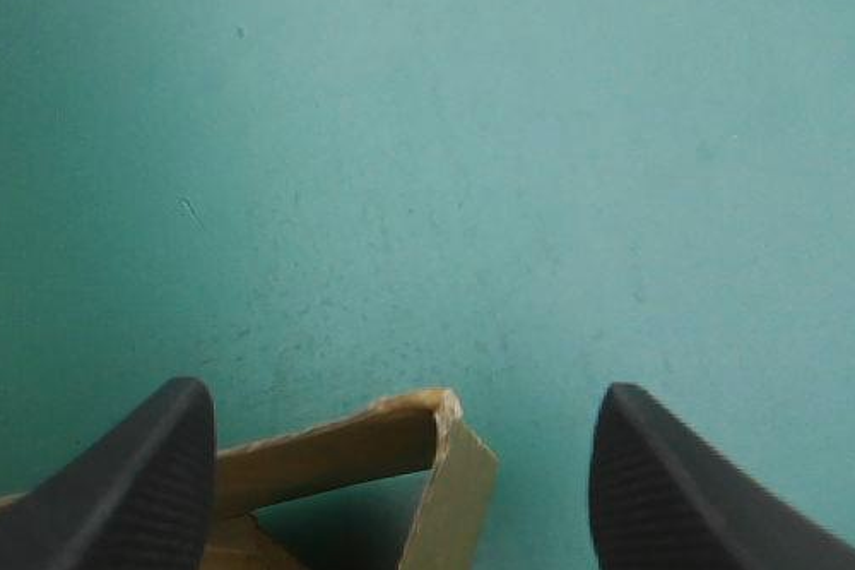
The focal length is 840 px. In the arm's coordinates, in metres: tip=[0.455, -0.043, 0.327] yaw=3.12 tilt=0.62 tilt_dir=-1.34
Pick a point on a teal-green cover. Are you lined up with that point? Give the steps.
Teal-green cover: at (320, 130)
Spot straight below the gripper: (493, 433)
Gap right in the image ≈ -0.079 m
Gap up in the image ≈ 0.136 m
Image right, in the arm's axes = (cos(yaw), sin(yaw)) = (cos(3.12), sin(3.12)) = (-1.000, 0.022)
Image up, in the arm's axes = (-sin(yaw), cos(yaw)) = (-0.022, -1.000)
Move = gap right × image right + gap up × image up = -0.079 × (-1.000, 0.022) + 0.136 × (-0.022, -1.000) = (0.076, -0.138) m
New position = tip + move = (0.455, -0.043) + (0.076, -0.138) = (0.531, -0.181) m
Length of the move = √(0.076² + (-0.138)²) = 0.158 m
Lined up (within 0.02 m)? 0.158 ≥ 0.02, so no
